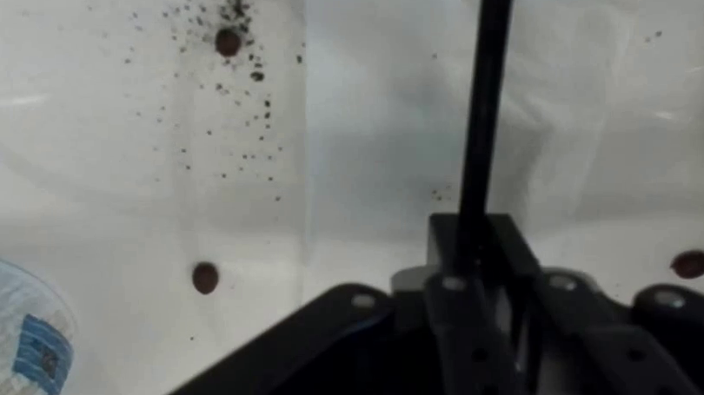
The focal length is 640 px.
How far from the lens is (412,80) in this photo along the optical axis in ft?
0.552

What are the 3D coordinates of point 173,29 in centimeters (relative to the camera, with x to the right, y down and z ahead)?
(-4.6, -4.4, 16.5)

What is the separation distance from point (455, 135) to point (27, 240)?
0.138 m

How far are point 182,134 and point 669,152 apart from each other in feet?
0.445

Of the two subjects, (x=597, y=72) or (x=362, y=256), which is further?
(x=362, y=256)

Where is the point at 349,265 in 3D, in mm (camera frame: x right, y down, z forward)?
(-1, 21, 201)

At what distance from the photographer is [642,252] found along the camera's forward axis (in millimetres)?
193

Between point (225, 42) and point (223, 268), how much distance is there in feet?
0.244

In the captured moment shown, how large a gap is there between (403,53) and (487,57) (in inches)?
1.16

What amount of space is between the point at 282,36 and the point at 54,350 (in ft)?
0.414

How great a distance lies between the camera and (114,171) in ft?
0.618

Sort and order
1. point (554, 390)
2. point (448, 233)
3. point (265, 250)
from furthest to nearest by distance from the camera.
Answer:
point (265, 250)
point (448, 233)
point (554, 390)

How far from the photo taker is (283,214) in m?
0.193

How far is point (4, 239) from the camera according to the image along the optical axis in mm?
203

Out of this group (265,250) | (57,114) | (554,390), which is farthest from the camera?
(265,250)

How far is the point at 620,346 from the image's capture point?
3.95 inches

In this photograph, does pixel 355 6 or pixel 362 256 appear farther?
pixel 362 256

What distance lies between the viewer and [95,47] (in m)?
0.169

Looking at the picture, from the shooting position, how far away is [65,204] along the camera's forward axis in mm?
195

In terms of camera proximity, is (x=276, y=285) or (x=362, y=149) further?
(x=276, y=285)

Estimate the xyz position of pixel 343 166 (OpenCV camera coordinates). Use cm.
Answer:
(-0.2, -0.9, 18.3)

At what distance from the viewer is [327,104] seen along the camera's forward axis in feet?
0.569

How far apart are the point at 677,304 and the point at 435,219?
0.064 meters
